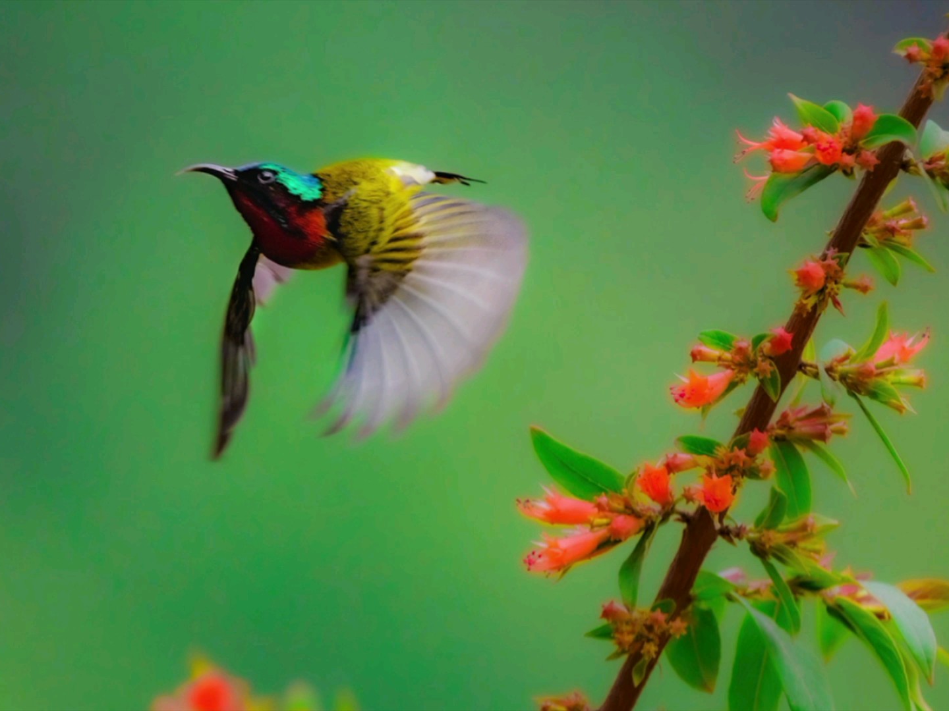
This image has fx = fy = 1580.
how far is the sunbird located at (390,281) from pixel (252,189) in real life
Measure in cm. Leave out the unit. 5
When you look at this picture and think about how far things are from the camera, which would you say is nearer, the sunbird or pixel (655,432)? sunbird
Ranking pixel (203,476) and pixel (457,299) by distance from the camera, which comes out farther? pixel (203,476)
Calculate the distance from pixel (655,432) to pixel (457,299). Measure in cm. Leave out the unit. 15
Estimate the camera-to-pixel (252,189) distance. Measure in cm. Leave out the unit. 49
